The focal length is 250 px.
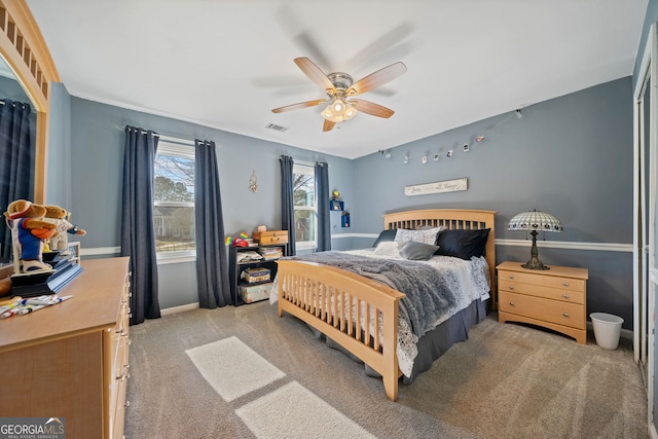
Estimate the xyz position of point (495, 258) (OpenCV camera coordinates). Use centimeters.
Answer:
(216, 51, 320)

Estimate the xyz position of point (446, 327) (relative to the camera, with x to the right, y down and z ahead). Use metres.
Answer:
(1.05, 0.97, 2.20)

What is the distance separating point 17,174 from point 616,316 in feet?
15.9

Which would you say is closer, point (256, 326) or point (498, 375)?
point (498, 375)

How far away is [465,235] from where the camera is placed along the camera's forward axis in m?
3.06

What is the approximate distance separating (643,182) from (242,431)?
3.47 metres

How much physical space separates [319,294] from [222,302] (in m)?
1.75

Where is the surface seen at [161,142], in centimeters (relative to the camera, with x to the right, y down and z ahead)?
(-215, -99, 317)

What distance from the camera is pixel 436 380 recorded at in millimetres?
1813

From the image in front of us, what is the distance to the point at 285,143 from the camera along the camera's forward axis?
4.21 m

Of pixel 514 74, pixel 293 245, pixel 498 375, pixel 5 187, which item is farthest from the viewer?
pixel 293 245

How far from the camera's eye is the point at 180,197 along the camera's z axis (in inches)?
132

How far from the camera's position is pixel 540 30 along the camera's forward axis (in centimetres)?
178

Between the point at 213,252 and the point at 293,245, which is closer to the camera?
the point at 213,252

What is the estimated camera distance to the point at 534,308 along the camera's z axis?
2.55 meters

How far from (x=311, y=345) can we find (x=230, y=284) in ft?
5.68

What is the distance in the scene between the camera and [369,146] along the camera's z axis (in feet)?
14.7

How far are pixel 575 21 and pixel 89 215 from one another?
466 centimetres

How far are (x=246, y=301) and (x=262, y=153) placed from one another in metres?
2.29

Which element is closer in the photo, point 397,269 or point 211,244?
point 397,269

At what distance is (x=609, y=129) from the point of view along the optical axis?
2.48 meters

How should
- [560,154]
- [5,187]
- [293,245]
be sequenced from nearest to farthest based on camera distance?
[5,187], [560,154], [293,245]

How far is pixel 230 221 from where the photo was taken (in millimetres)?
3656
